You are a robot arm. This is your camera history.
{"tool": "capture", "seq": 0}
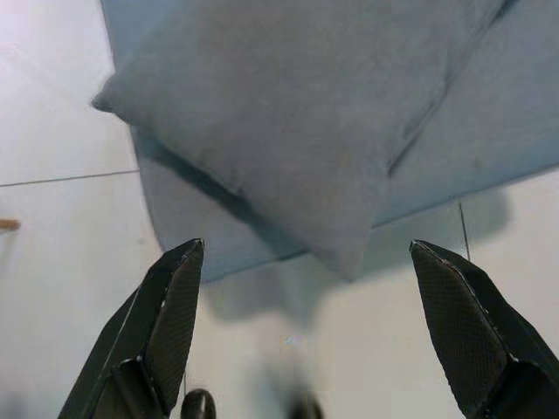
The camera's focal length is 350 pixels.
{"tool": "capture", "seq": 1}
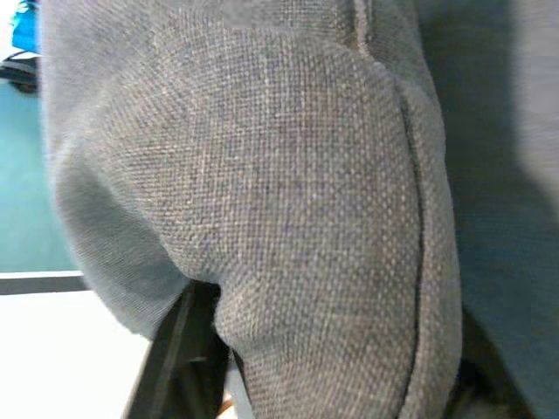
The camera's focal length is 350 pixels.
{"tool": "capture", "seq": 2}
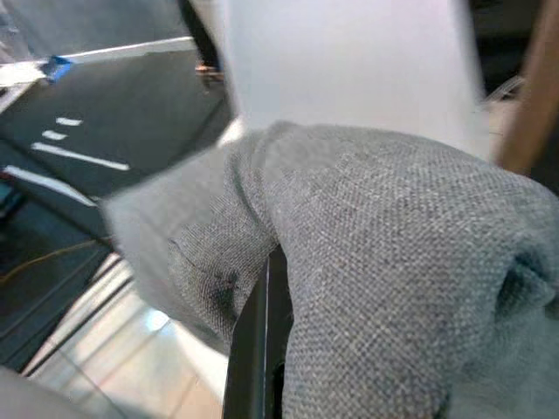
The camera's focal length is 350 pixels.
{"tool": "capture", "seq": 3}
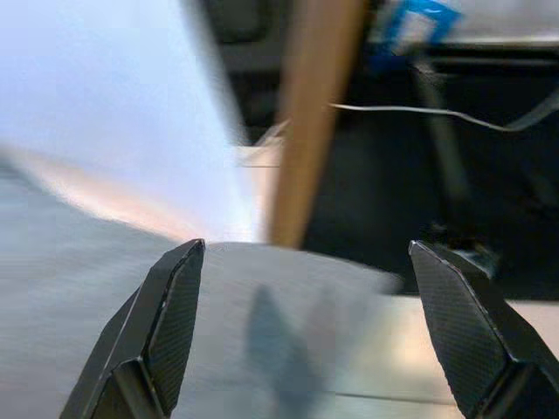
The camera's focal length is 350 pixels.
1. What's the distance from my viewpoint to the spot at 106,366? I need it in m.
0.066 metres.
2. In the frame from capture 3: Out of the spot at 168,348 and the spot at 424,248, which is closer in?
The spot at 168,348.
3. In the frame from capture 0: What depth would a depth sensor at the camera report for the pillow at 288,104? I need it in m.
0.318 metres.
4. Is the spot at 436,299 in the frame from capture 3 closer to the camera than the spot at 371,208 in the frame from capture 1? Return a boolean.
False
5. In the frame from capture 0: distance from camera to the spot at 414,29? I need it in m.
0.325 metres.
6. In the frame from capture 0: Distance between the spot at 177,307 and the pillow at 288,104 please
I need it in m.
0.259 metres.
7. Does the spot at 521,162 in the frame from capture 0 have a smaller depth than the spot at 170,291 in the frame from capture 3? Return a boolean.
False
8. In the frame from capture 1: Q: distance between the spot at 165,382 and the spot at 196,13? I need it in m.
0.068 metres.
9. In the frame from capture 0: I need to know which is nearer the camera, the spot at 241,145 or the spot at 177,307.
The spot at 177,307.
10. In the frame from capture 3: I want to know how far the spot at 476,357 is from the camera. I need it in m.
0.077 metres.
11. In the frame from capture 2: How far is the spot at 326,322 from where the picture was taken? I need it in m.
0.060 metres.
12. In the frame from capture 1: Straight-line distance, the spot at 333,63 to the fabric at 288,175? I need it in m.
0.021 metres.
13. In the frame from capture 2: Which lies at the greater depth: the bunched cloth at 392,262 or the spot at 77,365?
The spot at 77,365.
